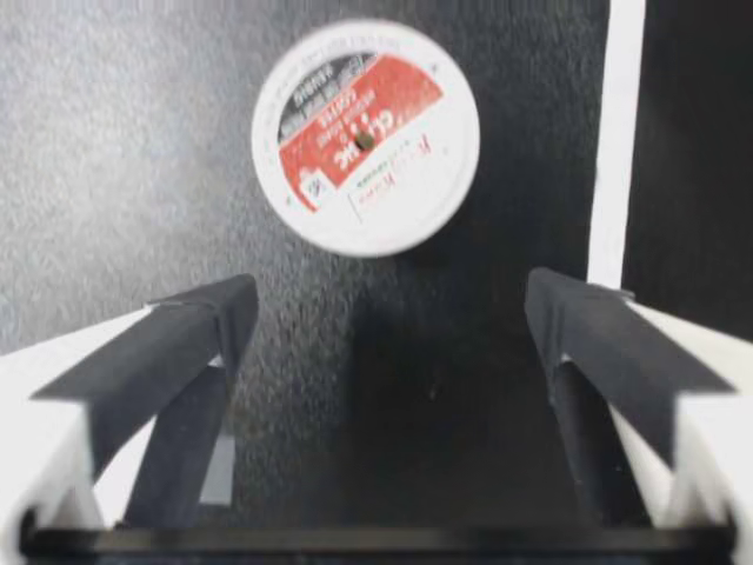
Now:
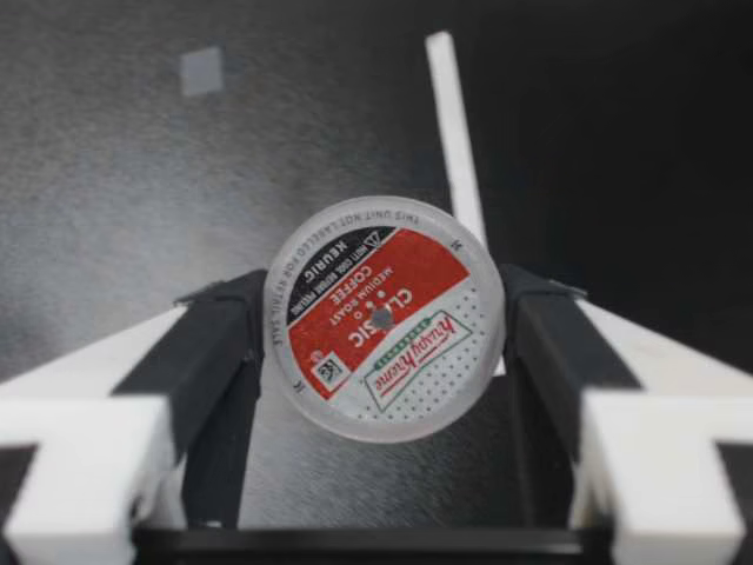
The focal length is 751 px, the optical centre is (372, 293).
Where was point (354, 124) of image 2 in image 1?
[493, 51]
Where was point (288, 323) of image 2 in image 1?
moved
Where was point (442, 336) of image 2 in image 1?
moved
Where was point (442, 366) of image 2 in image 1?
moved
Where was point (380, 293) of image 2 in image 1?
moved
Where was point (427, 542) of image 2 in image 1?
on the gripper
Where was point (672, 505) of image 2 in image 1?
out of view
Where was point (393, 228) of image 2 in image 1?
moved
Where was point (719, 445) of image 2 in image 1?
out of view
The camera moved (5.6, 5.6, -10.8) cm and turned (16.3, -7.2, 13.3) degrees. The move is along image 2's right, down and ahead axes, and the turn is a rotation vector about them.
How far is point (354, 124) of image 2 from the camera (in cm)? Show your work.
Match in image 1: (493, 51)
Lens distortion: small
Corrected for the turn = (493, 51) rotated by (-16.3, 7.2, -13.3) degrees = (549, 237)
Shift in x = 549 − 354 = 195 px
Pixels from centre = 549 − 372 = 177 px
Depth = (focal length × move right − pixels from centre × move ahead) ÷ shift = (751 × 5.6 − 177 × (-10.8)) ÷ 195 = (4205.6 − (-1911.6)) ÷ 195 = 6117.2 ÷ 195 = 31.4 cm
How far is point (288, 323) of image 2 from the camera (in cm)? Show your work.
Match in image 1: it moved, so can't triangulate
Depth ≈ 11.9 cm
